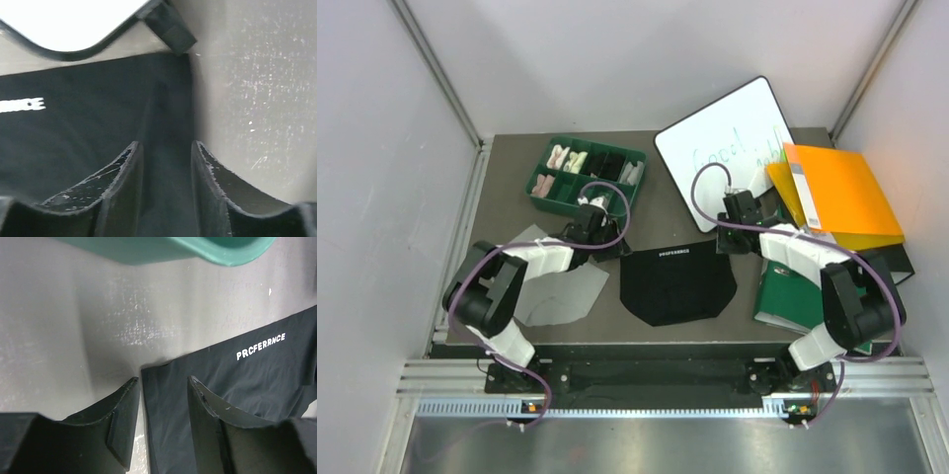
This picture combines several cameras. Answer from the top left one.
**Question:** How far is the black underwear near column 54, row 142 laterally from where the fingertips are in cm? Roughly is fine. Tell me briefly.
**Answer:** Should be 8 cm left.

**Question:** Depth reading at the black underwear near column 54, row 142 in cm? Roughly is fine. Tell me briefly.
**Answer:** Somewhere near 19 cm.

